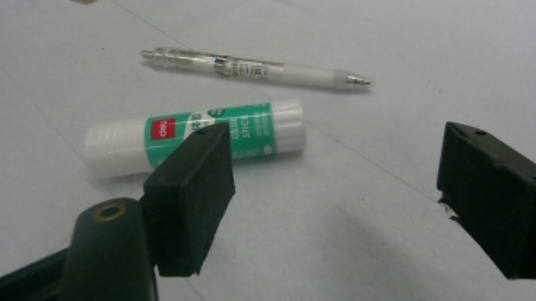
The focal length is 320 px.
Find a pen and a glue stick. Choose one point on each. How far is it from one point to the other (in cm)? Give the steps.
Pen: pixel (167, 57), depth: about 20.2 cm
Glue stick: pixel (129, 145), depth: about 13.8 cm
Offset across the image: about 5.3 cm
Depth offset = 20.2 - 13.8 = 6.4 cm
Straight-line distance = sqrt(offset across the image^2 + depth offset^2) = sqrt(5.3^2 + 6.4^2) = 8.3 cm
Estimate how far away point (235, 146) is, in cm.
14.4
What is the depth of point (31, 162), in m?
0.159
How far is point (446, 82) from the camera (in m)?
0.197
